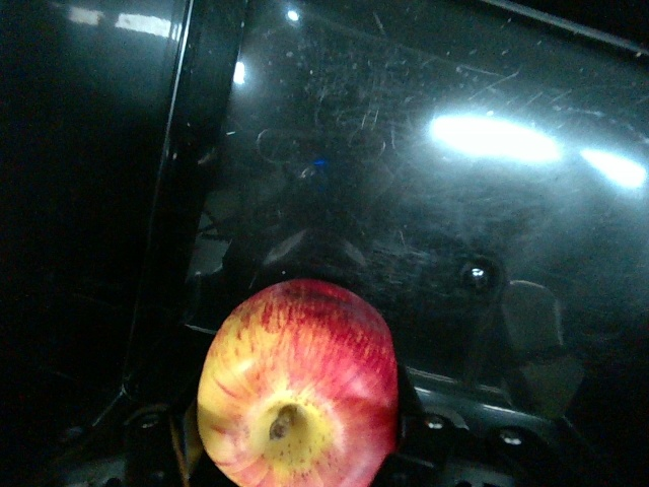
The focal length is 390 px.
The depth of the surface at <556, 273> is 180 mm.
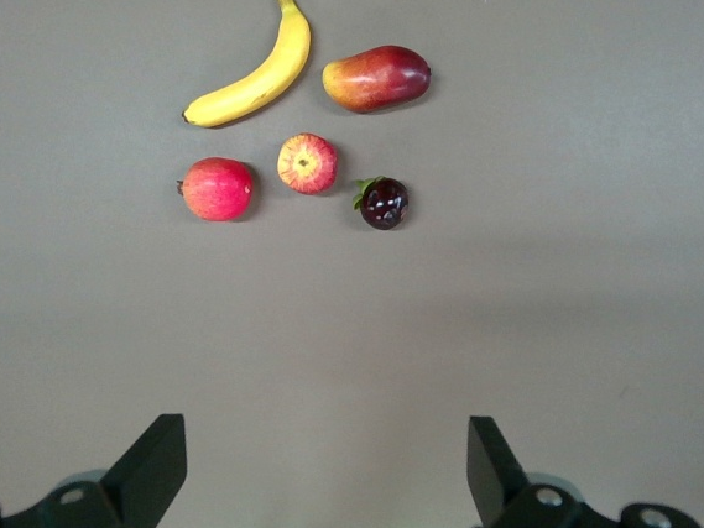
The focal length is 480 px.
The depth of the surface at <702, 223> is 588 mm.
